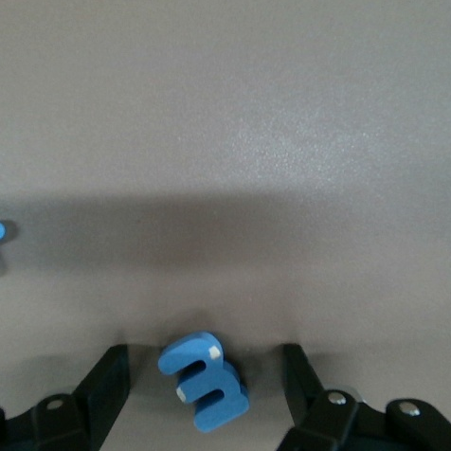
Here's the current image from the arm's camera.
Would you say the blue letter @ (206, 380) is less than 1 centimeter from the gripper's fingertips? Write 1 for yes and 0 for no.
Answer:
0
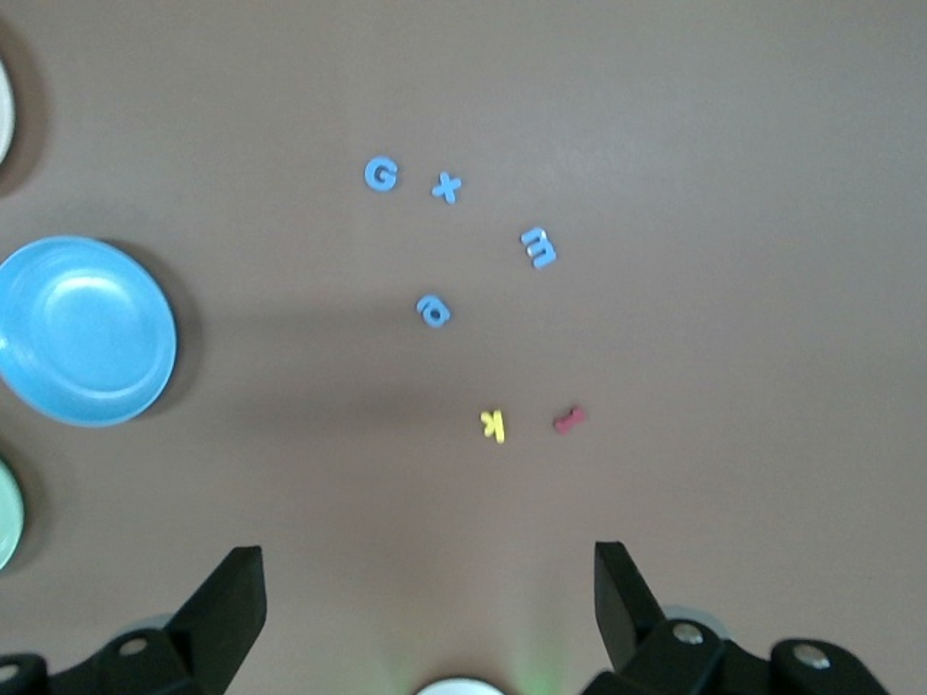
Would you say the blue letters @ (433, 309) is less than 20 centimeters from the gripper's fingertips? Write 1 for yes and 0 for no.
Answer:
0
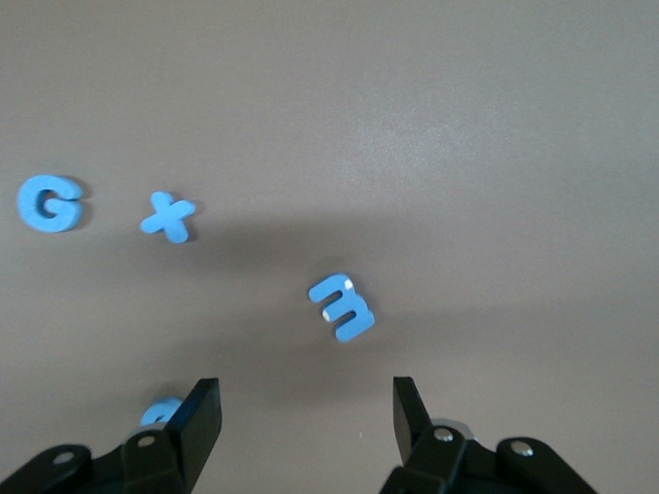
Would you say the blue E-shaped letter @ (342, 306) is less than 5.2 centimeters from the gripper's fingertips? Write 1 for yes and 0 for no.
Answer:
0
